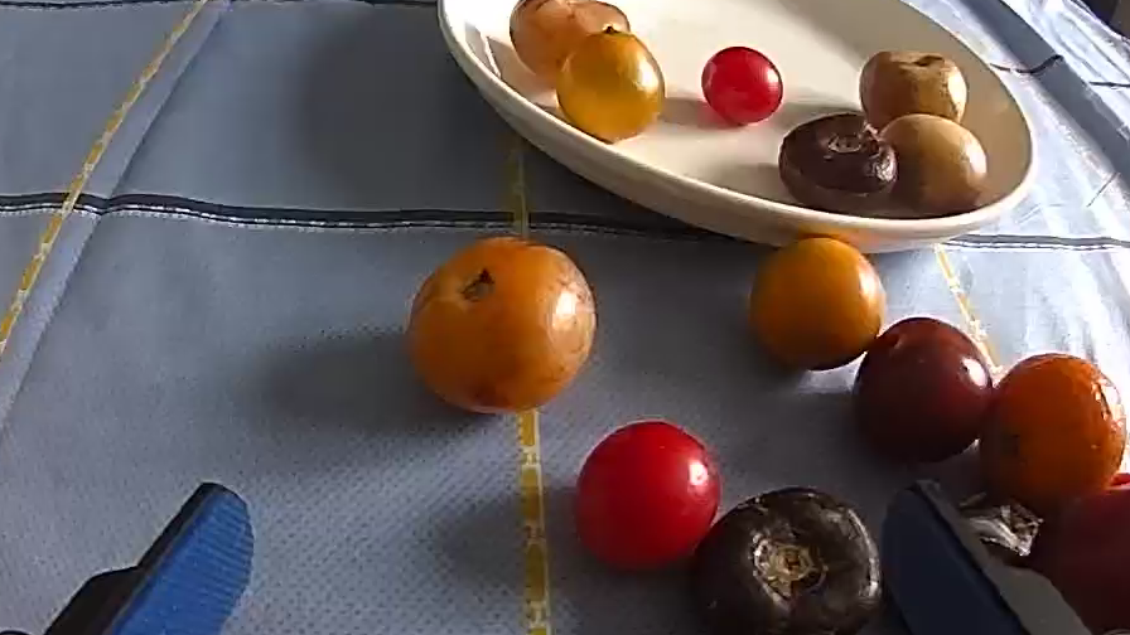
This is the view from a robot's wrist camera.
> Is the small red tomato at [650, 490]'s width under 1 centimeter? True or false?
False
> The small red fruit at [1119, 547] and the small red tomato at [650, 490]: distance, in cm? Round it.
10
